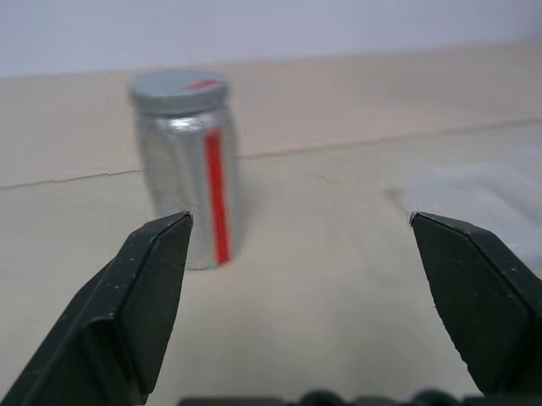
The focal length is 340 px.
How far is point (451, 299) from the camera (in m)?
0.082
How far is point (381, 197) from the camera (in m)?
0.266
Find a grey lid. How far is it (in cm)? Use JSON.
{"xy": [170, 92], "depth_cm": 16.4}
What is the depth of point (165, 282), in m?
0.078
